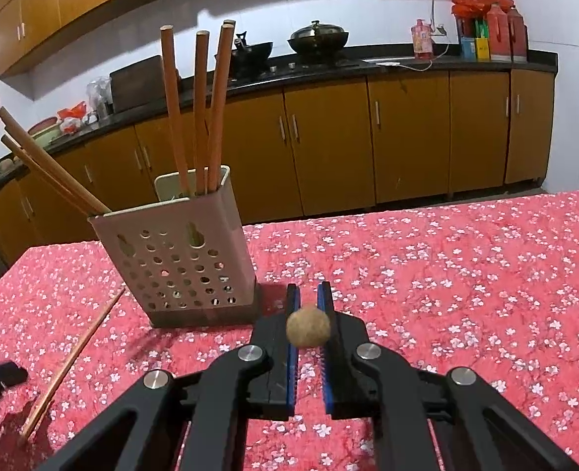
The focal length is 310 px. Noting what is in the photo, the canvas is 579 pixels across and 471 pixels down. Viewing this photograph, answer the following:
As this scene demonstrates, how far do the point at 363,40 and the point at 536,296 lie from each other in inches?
72.03

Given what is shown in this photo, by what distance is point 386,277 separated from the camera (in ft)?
1.05

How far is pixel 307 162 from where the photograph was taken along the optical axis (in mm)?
1430

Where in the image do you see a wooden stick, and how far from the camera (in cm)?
[308, 326], 7.7 cm

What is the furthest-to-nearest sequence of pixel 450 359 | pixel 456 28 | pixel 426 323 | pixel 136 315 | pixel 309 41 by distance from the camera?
pixel 456 28 > pixel 309 41 > pixel 136 315 > pixel 426 323 > pixel 450 359

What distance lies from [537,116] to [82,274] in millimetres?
2018

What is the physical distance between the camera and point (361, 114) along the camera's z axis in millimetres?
1291

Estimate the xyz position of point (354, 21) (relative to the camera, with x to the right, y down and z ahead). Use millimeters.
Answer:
(377, -1292, 1493)

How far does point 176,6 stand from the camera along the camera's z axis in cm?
144.4

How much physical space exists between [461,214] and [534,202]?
0.15 m

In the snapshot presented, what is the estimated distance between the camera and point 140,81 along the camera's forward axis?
1.66 metres

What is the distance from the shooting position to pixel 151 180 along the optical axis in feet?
4.88

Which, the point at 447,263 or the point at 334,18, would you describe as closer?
the point at 447,263

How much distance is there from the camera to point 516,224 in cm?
34.3

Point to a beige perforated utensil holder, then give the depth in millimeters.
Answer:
[181,261], 257 millimeters

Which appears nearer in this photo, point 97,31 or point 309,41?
point 309,41

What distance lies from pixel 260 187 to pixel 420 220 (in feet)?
3.87

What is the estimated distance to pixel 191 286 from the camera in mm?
276

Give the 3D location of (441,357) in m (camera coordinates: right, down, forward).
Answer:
(0.126, 0.105, 0.221)
